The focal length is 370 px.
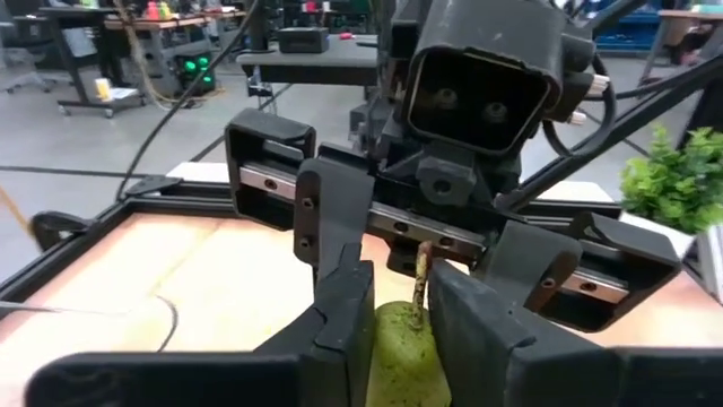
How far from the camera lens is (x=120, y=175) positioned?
8.310ft

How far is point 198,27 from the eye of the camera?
4598 mm

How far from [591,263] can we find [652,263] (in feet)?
0.063

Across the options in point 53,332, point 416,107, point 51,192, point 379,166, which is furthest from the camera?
point 51,192

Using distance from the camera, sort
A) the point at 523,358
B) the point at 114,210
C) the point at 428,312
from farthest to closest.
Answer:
the point at 114,210 > the point at 428,312 > the point at 523,358

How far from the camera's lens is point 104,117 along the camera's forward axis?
362.1 centimetres

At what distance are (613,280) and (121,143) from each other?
3656 mm

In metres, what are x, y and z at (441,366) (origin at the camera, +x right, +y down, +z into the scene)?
(0.020, 0.041, 0.095)

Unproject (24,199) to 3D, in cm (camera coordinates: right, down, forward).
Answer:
(-208.9, -4.7, 222.3)

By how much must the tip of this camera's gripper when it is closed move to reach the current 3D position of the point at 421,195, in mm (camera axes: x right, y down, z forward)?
(14, -24, 41)

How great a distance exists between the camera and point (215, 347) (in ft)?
1.071

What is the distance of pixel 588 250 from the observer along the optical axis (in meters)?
0.139

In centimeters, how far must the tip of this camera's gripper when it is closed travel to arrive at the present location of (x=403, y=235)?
4.7

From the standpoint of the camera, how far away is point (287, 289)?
15.39 inches

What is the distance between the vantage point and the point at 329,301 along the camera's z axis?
0.251 ft

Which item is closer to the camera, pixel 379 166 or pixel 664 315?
pixel 379 166

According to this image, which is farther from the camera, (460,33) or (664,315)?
(664,315)

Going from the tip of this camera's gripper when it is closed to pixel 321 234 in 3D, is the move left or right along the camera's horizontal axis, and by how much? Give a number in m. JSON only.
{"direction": "left", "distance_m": 0.026}

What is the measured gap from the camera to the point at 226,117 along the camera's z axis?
11.975ft

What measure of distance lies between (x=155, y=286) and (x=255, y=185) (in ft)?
1.012

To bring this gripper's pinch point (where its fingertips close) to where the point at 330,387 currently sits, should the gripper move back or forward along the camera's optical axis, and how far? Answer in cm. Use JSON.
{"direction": "back", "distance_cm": 6.0}

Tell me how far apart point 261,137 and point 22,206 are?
9.297ft

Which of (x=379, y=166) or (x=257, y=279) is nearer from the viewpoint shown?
(x=379, y=166)

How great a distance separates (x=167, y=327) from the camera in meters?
0.344

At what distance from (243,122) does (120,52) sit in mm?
4694

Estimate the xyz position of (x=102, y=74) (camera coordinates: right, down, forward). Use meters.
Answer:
(-2.743, -1.391, 3.783)

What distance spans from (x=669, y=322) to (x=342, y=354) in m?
0.439
